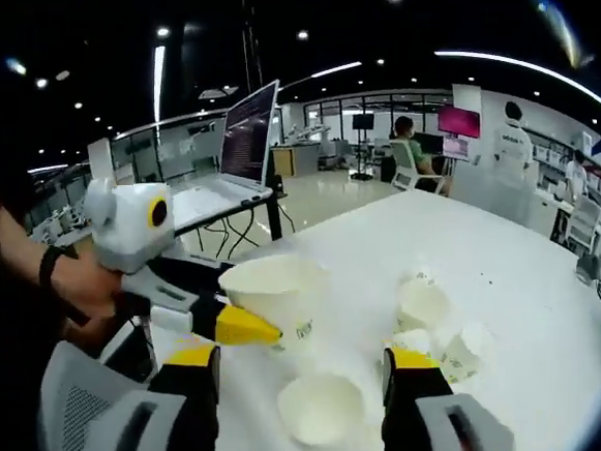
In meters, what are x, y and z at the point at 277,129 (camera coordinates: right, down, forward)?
(-0.595, -2.544, 5.328)

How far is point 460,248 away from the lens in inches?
18.80

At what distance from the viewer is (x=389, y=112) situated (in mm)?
4500

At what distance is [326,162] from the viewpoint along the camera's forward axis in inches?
196.14

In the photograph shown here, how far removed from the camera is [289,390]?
0.489 ft

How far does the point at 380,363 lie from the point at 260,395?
0.544ft

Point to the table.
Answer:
(506, 258)

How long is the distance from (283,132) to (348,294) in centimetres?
571.1

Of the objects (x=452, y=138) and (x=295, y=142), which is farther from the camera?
(x=295, y=142)

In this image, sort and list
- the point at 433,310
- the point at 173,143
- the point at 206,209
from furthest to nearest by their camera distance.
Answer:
the point at 173,143 → the point at 206,209 → the point at 433,310

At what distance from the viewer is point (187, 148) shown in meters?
4.576

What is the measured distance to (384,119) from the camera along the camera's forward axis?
4.628 metres

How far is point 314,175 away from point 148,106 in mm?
4211

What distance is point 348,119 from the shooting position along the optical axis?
5.097 metres

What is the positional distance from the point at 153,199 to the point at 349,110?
592.6 centimetres

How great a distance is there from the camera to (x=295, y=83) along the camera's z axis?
415.1 centimetres

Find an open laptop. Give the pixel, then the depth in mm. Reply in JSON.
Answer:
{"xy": [245, 133], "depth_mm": 501}

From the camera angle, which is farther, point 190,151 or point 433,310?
point 190,151

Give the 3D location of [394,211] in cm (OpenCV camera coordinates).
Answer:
(34.2, -5.5, 73.9)
